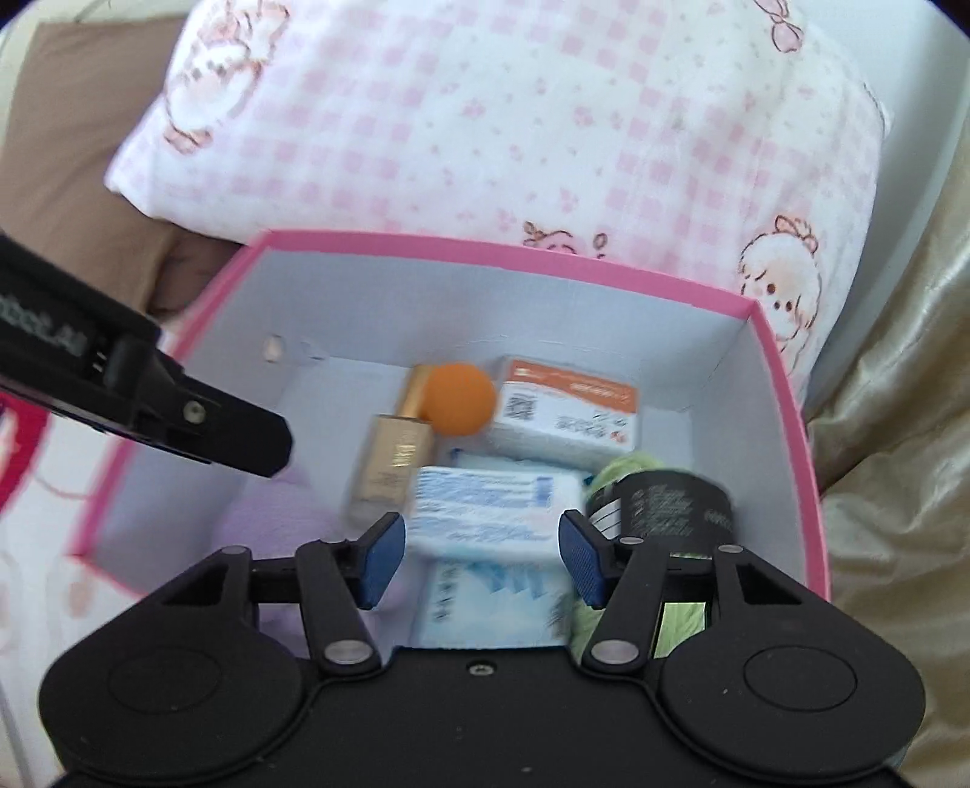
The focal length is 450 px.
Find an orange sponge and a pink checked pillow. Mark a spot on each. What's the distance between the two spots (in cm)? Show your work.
Orange sponge: at (459, 392), depth: about 23.5 cm
Pink checked pillow: at (698, 140), depth: about 24.6 cm
Gap in the image plane: about 24.4 cm
Depth gap = 24.6 - 23.5 = 1.1 cm
Straight-line distance = sqrt(gap in the image plane^2 + depth gap^2) = sqrt(24.4^2 + 1.1^2) = 24.4 cm
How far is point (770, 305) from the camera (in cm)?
27.7
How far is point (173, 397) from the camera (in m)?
0.08
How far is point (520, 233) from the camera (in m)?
0.29
